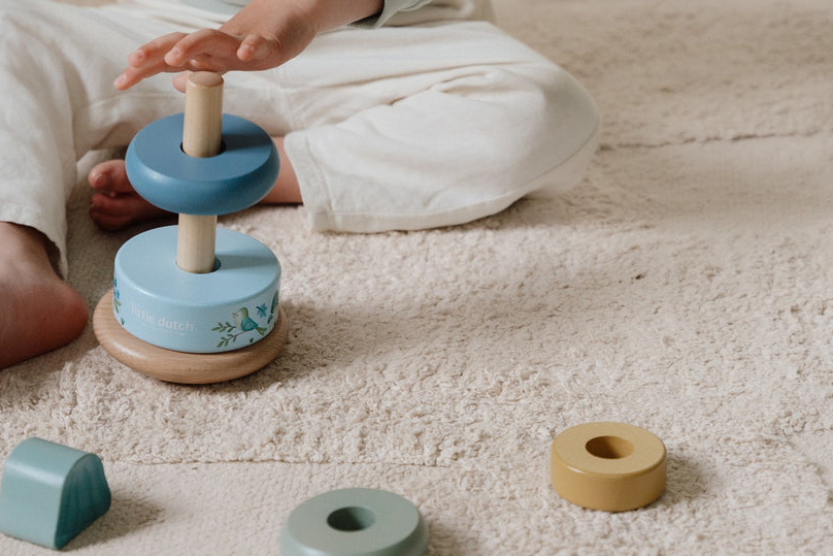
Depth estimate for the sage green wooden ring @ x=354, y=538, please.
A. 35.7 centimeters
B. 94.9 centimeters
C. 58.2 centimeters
B
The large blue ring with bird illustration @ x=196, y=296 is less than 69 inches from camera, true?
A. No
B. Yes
B
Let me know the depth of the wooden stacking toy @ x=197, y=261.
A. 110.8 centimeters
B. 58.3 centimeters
A
